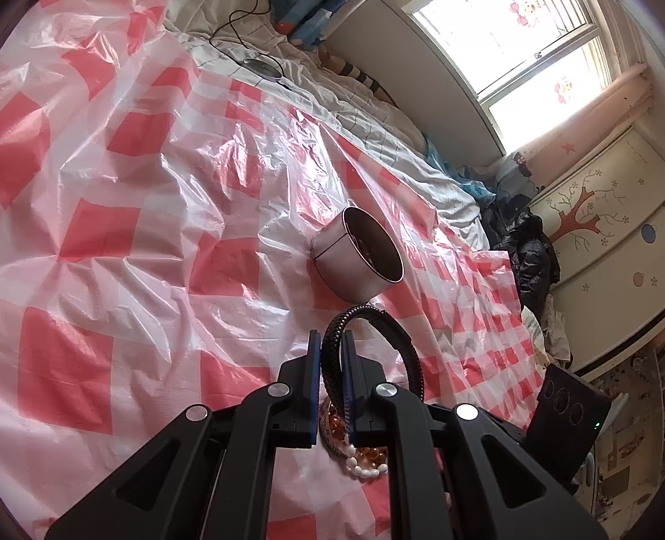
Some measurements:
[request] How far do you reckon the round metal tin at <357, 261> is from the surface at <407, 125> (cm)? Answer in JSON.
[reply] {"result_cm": 97.6}
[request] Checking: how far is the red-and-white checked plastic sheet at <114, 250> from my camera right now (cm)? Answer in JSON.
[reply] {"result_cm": 12.8}
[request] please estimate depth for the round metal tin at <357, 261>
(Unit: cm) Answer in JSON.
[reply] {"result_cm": 24.5}
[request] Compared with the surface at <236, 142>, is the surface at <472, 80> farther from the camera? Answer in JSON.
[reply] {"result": true}
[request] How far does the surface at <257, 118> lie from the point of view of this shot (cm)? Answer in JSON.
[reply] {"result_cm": 30.9}
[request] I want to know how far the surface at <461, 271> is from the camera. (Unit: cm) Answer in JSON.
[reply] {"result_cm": 57.0}
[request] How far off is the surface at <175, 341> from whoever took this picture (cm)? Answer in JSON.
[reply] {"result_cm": 12.8}
